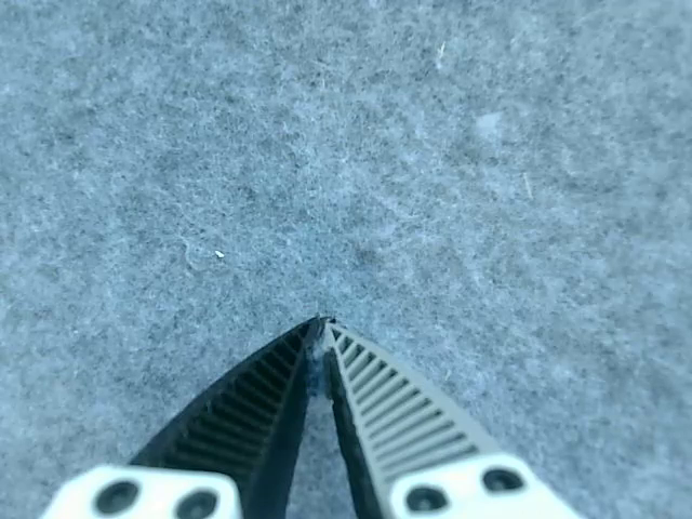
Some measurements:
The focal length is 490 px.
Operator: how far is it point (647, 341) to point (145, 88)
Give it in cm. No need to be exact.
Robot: 15cm.
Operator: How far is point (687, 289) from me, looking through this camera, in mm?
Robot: 120mm.
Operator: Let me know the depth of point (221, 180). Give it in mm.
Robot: 139mm.
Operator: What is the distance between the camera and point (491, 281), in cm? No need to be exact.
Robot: 13cm.
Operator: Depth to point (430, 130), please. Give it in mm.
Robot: 129mm.
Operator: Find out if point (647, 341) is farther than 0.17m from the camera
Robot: No.
